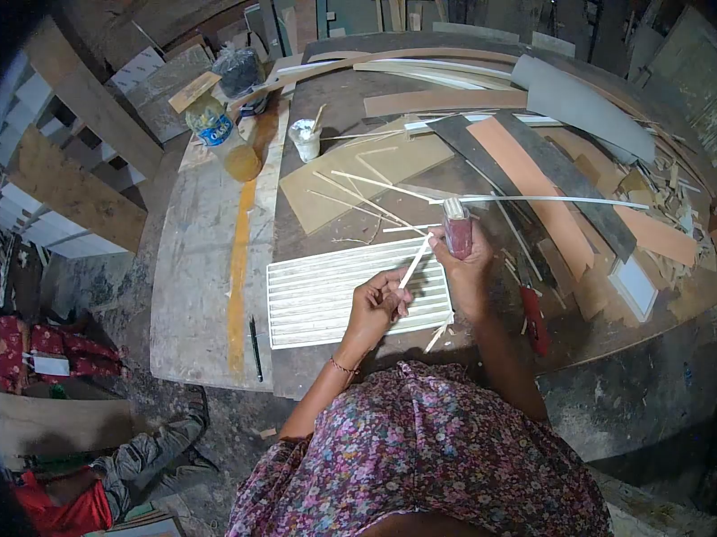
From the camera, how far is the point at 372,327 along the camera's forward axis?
0.333m

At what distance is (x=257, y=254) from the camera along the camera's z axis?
24.47 inches

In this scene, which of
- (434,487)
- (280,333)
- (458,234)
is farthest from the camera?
(280,333)

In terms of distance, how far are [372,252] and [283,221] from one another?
206 mm

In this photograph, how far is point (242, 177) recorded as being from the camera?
26.70 inches

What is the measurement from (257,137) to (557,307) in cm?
91.3

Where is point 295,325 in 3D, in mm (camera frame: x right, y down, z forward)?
(-119, 106, 502)

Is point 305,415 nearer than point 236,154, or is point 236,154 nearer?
point 305,415

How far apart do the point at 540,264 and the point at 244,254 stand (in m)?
0.660

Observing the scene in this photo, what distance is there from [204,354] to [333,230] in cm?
43.0

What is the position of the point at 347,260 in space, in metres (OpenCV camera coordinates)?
(-0.021, -0.016, 0.517)

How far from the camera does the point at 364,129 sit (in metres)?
0.619

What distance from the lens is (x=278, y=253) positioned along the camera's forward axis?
1.827 ft

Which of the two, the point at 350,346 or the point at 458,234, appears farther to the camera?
the point at 350,346

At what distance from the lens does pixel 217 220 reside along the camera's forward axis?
677 millimetres

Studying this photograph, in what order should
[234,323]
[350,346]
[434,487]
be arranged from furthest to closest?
1. [234,323]
2. [350,346]
3. [434,487]

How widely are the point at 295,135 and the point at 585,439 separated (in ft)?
6.358

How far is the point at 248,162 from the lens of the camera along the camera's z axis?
25.63 inches

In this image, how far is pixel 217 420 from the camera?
1.327 meters

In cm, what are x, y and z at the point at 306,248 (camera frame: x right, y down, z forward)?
(-10.5, -4.0, 55.0)

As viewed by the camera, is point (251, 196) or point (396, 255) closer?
point (396, 255)

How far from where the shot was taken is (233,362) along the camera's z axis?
1.811 feet

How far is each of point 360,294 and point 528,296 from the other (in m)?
0.343
